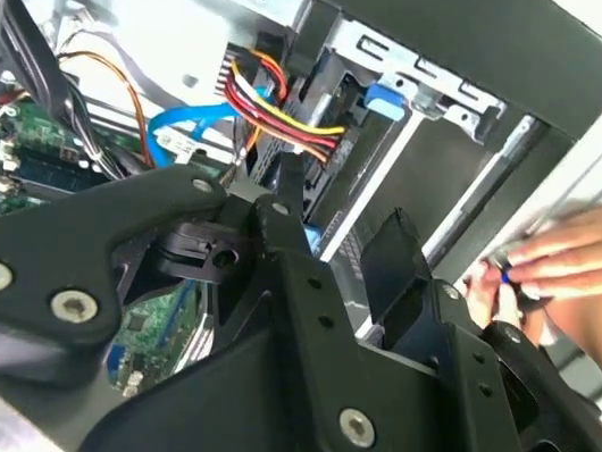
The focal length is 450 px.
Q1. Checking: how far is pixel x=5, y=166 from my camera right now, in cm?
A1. ~29.8 cm

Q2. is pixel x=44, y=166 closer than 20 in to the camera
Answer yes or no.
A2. yes

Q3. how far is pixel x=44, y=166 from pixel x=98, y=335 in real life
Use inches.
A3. ~11.7 in

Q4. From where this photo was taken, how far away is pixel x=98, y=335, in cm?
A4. ~6.2 cm

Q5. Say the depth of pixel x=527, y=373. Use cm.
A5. ~10.0 cm

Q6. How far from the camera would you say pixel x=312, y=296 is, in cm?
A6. ~8.3 cm

